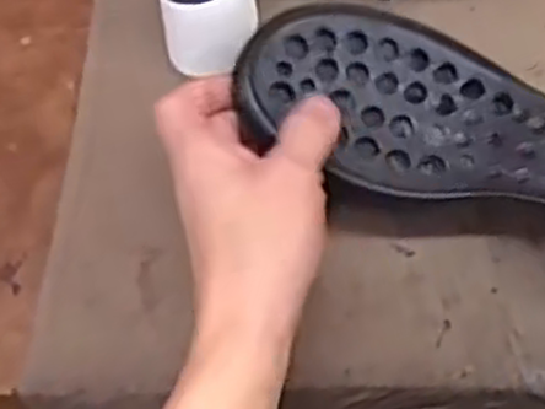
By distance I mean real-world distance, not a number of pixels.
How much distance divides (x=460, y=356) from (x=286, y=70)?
159 mm

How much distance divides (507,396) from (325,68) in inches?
7.04

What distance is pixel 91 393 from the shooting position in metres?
0.467

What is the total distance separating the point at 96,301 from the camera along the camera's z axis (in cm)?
47.4

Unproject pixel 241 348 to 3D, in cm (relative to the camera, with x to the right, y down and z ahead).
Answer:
(-1.1, 5.5, 38.2)

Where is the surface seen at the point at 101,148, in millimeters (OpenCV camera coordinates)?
(-92, -31, 527)

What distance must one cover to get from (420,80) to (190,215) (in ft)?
0.446

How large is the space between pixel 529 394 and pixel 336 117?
0.521ft

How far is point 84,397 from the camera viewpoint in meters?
0.475

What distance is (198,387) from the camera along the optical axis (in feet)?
1.240

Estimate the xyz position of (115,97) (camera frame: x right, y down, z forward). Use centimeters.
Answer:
(-8.7, -6.1, 54.1)

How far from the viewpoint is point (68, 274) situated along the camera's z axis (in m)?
0.490

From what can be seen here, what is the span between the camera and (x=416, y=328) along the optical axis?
0.457m

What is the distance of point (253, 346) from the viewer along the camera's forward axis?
0.384 metres

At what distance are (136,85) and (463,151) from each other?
200mm

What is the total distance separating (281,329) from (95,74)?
0.735 feet

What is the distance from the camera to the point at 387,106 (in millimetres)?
460

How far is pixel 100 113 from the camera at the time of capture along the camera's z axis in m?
0.537
